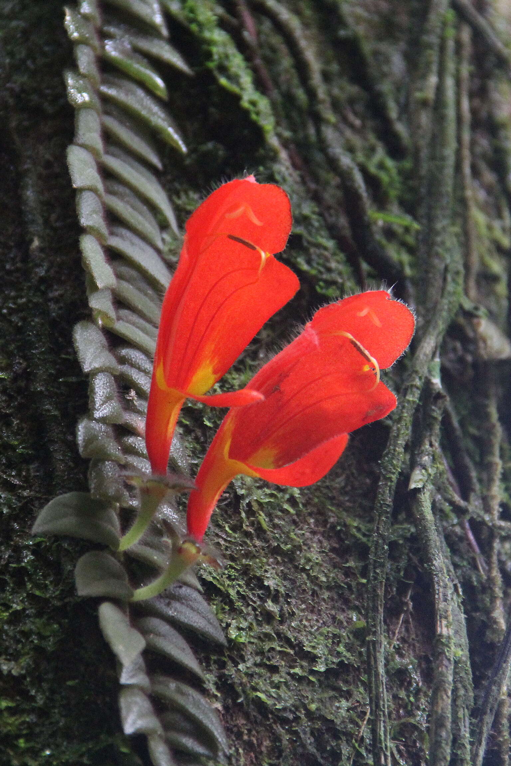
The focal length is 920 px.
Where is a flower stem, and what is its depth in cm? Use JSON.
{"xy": [171, 571], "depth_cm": 17.9}
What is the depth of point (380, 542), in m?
0.232
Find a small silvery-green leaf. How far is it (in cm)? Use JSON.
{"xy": [181, 617], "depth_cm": 19.2}
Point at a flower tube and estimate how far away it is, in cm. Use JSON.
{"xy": [217, 302], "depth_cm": 18.9}
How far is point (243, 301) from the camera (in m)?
0.191
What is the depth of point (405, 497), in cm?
24.8
